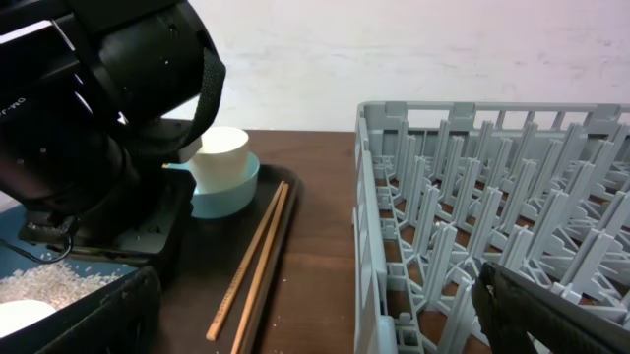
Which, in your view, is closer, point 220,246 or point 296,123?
point 220,246

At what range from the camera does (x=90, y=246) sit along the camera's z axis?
23.5 cm

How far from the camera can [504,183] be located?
0.408 meters

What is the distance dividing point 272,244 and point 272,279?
4.4cm

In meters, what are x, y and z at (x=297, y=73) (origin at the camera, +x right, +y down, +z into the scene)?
(-0.026, -0.183, 0.570)

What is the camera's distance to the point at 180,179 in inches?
10.46

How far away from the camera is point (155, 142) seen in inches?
8.08

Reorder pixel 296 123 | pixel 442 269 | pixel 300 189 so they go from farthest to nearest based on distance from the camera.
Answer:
pixel 296 123 → pixel 300 189 → pixel 442 269

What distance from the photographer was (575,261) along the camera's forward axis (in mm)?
242

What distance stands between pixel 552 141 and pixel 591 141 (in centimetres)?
10.2

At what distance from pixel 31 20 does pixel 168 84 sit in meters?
0.059

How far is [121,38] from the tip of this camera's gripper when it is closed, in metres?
0.151

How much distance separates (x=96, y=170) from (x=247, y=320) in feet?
0.529

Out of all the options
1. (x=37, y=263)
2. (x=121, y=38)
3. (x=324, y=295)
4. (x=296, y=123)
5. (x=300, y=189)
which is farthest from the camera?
(x=296, y=123)

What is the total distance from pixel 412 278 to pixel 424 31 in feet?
1.337

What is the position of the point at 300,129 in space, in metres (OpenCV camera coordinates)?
(-0.022, -0.090, 0.622)

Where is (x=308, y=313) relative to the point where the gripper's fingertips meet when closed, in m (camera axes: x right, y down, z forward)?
(-0.003, 0.085, 0.182)

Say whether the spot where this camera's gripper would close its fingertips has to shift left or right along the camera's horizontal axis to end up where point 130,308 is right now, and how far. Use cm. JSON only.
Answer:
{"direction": "left", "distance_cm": 4.6}

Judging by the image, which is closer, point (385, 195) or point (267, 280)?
point (267, 280)

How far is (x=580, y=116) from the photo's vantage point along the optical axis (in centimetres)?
46.1

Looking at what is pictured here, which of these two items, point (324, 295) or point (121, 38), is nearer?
point (121, 38)

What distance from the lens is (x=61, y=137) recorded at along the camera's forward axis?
0.172 m

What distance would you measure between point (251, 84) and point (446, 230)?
46.5 centimetres

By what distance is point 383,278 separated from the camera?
181 millimetres

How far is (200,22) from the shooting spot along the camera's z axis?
0.175m

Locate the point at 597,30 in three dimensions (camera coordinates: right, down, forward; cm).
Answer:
(44.0, -22.4, 49.0)

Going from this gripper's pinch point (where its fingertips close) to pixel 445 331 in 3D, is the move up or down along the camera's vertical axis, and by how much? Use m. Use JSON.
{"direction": "down", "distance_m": 0.084}
